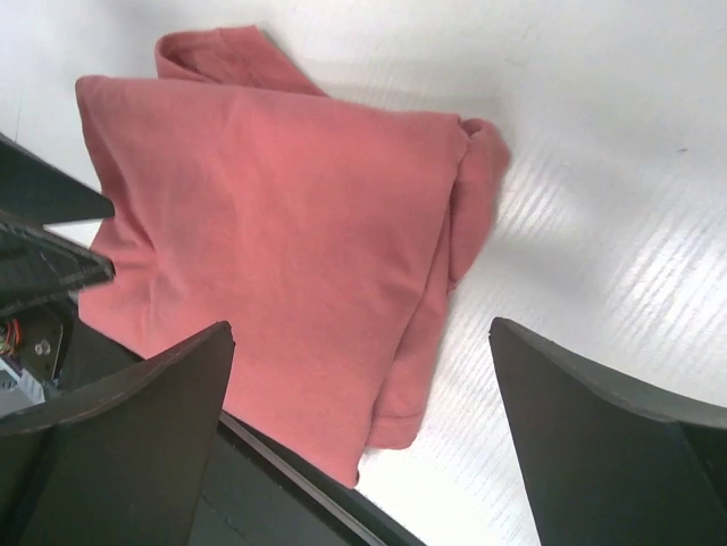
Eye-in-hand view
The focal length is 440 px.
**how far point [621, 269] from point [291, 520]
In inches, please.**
10.9

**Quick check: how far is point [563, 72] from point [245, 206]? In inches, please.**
7.3

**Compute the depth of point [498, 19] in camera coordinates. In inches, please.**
8.9

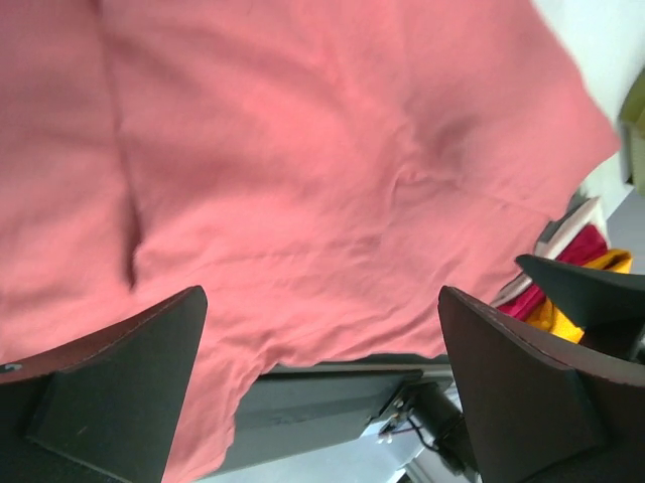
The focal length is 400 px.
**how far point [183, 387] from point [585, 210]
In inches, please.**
23.5

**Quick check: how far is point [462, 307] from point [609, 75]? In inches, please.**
17.1

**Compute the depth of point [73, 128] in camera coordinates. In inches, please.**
6.3

